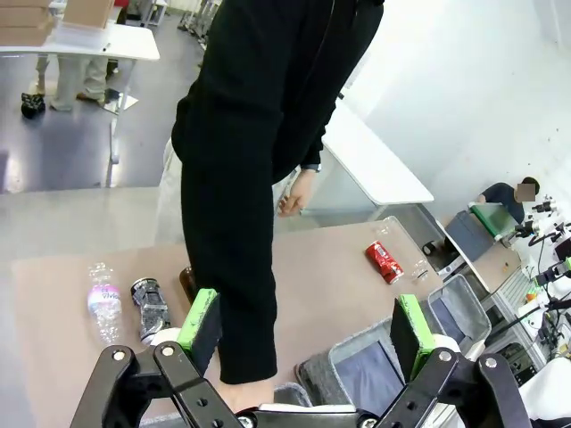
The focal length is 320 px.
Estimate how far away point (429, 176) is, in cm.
345.6
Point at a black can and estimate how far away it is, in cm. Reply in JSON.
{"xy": [150, 299], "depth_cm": 49.0}
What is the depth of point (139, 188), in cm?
189.0
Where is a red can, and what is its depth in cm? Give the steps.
Location: (385, 262)
Opposite edges: (370, 244), (397, 279)
Span in the image = √((397 - 370)² + (279 - 244)²) = 44 px
Actual span ≈ 12.8 cm
Depth = focal length × actual span / span in the image = 320 × 12.8 / 44 = 93.1 cm
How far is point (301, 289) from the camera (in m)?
0.729
